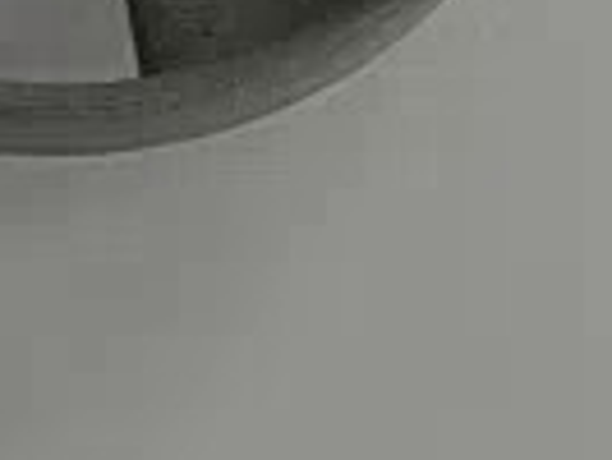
What distance separates the point at (379, 420) from the camera?
13.2 inches
Give me the depth of the point at (453, 126).
13.6 inches
Distance between the point at (52, 163) and the point at (379, 420) please
5.5 inches
Estimate, in the real 3D scene, the distance from the point at (480, 402) to the point at (476, 2).
5.5 inches
How far off is the point at (52, 163) from whoever took this picture?
13.1 inches
